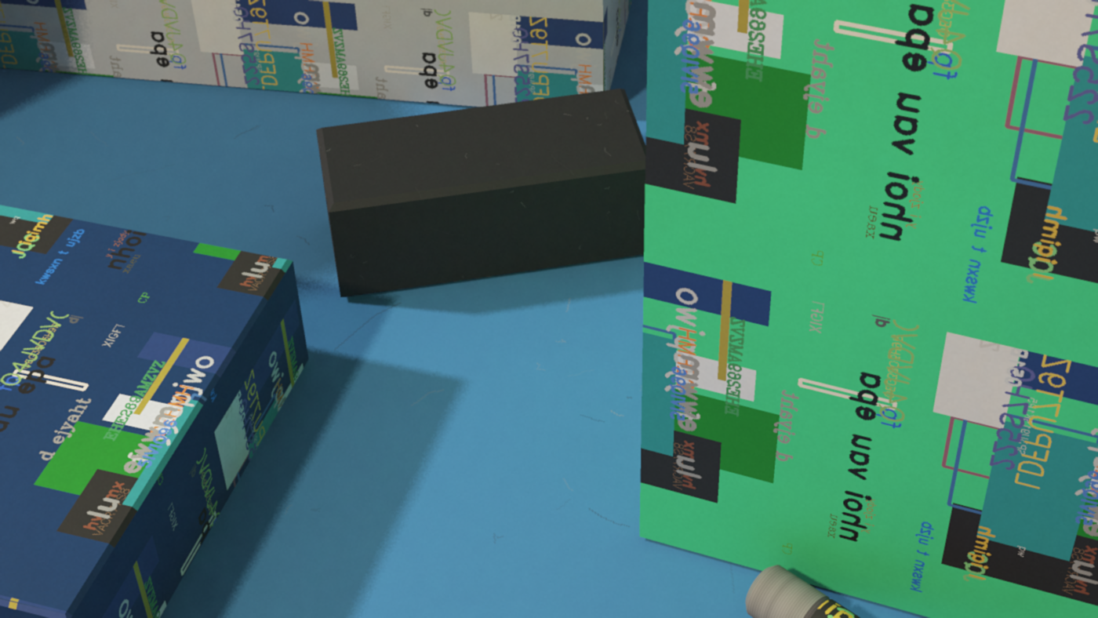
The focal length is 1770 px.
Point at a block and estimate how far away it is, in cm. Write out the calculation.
Pixel: (484, 191)
Edges: (476, 107), (500, 274)
Apparent size = sqrt((500 - 476)^2 + (274 - 107)^2) = 169 px
Real size: about 3.5 cm
Distance from the camera = focal length * real size / apparent size = 1770 * 3.5 / 169 = 36.7 cm
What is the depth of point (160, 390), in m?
0.305
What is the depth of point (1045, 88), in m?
0.224
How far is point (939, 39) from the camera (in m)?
0.225
